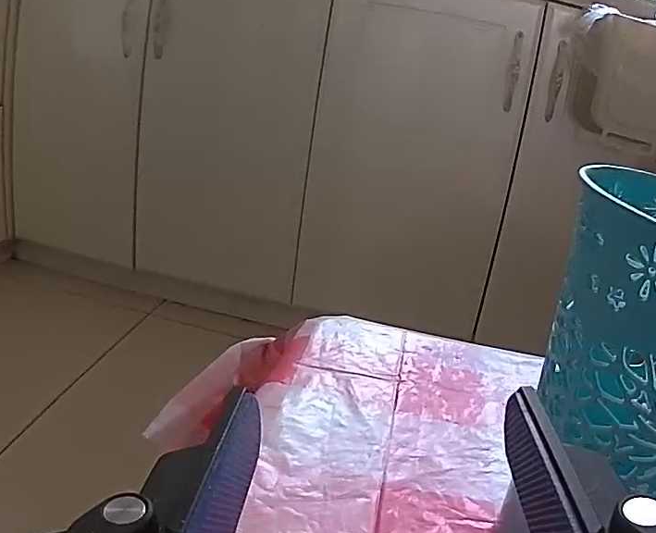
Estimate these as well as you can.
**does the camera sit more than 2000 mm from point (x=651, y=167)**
No

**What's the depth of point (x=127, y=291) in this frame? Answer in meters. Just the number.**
1.272

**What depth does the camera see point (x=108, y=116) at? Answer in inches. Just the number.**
43.9

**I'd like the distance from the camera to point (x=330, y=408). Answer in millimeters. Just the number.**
300

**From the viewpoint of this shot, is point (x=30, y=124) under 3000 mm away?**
Yes

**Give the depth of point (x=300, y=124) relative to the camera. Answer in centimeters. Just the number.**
103.8

